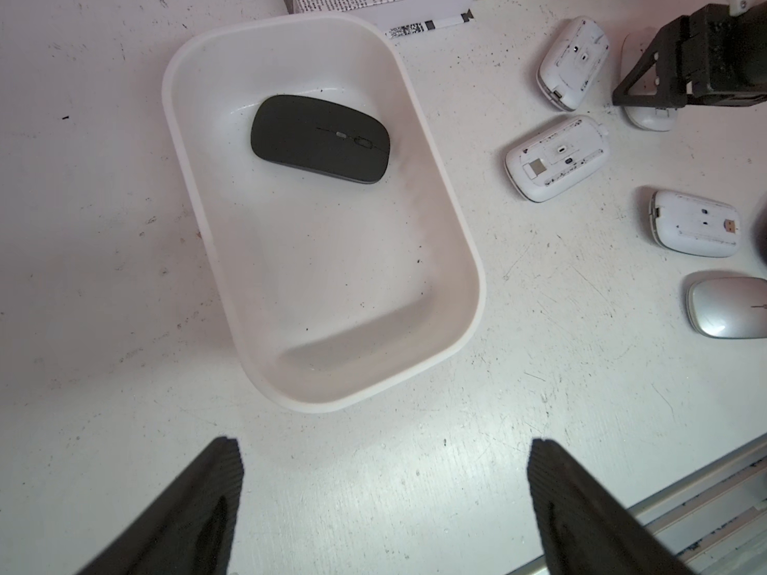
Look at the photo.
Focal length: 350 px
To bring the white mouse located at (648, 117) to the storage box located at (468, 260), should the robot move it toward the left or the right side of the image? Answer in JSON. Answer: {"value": "left"}
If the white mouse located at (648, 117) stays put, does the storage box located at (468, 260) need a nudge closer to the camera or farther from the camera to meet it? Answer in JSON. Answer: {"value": "farther"}
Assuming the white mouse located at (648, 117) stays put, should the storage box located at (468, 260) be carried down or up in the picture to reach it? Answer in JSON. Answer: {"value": "up"}
